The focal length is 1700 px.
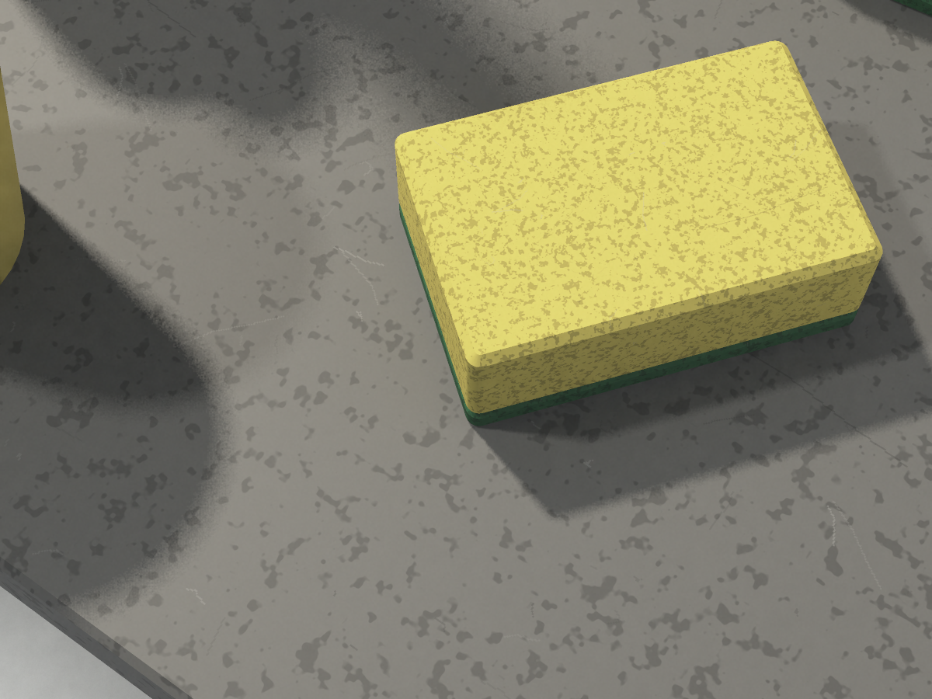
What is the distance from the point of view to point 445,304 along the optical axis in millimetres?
378

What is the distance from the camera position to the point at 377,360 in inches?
15.89

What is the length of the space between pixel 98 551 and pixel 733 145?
17.1 cm

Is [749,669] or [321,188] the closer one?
[749,669]

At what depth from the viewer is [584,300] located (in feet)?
1.222

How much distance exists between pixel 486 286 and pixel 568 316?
0.019 metres

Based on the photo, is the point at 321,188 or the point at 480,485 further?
the point at 321,188

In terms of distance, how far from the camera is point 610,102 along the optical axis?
396mm

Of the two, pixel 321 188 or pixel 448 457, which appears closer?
pixel 448 457

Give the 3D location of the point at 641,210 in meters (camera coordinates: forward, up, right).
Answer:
(0.383, 0.031, 0.039)

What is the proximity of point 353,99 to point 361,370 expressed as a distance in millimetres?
78

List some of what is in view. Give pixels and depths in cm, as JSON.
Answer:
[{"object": "sponge", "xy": [632, 231], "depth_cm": 38.0}]

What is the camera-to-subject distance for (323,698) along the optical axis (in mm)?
367

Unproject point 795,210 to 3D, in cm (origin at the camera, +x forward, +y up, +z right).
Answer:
(38.3, 3.1, 7.4)

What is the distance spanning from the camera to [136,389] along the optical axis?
0.400m

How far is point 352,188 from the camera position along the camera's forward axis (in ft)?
1.395

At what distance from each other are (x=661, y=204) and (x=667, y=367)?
3.9cm

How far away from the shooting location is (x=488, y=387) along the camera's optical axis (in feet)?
1.238
